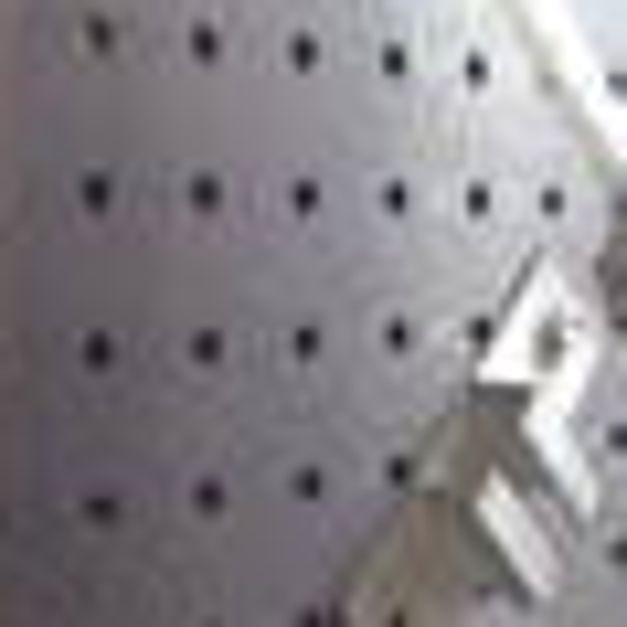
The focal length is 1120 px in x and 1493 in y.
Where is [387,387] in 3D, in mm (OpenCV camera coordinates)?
(18, 13, 269)

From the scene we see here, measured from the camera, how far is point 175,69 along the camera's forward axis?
0.787 feet

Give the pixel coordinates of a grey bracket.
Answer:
(515, 483)

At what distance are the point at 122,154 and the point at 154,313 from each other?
0.026m

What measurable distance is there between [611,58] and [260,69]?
110 millimetres

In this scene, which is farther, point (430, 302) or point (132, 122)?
point (430, 302)

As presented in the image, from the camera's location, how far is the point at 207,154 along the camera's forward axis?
0.801 feet

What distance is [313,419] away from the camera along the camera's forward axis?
0.259 meters

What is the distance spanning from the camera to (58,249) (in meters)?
0.228

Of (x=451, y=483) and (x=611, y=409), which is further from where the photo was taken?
(x=611, y=409)

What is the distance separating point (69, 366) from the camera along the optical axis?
22.9 cm

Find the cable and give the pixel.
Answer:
(557,37)

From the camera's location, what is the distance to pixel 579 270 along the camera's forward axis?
0.299m

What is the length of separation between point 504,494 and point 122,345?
0.089m

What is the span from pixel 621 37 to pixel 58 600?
0.192 meters

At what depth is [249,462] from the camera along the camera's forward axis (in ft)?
0.822

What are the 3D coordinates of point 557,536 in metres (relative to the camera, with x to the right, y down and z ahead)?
(0.066, 0.046, 0.296)

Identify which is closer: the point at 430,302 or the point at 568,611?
the point at 430,302

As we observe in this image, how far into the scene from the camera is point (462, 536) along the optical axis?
0.265 metres
